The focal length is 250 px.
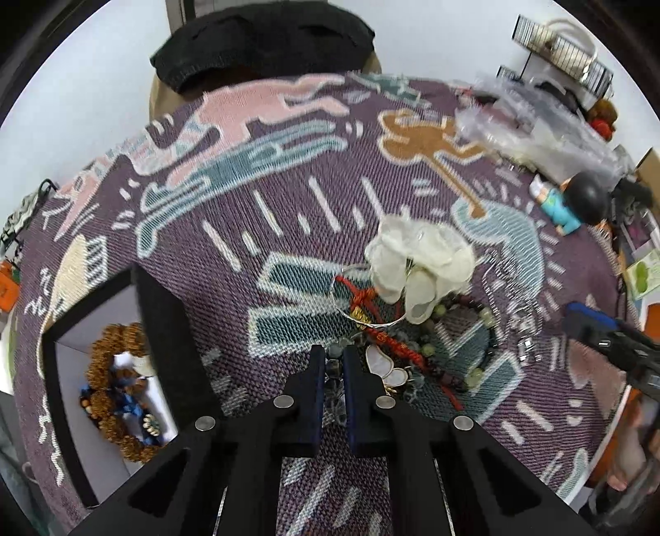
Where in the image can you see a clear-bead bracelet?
[335,386]

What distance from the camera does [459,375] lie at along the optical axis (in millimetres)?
144

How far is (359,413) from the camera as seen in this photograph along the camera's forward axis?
7.5cm

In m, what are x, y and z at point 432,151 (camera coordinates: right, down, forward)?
(0.111, -0.150, 0.239)

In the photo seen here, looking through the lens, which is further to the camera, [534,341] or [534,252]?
[534,252]

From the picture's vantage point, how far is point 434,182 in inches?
8.53

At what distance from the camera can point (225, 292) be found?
0.160m

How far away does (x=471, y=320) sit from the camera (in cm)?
16.1

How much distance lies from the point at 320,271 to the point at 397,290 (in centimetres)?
5.3

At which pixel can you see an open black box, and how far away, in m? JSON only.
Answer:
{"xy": [161, 322], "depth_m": 0.108}

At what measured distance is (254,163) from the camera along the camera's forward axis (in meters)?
0.214

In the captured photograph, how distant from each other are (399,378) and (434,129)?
30.1cm

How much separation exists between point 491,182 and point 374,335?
0.754 feet

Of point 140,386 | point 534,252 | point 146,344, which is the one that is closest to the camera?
point 146,344

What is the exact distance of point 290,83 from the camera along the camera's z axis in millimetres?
265

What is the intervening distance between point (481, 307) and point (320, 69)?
503 mm

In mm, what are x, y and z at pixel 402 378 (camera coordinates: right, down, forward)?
(40, 53, 135)

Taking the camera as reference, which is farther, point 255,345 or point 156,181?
point 156,181

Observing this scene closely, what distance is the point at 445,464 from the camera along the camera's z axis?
59mm
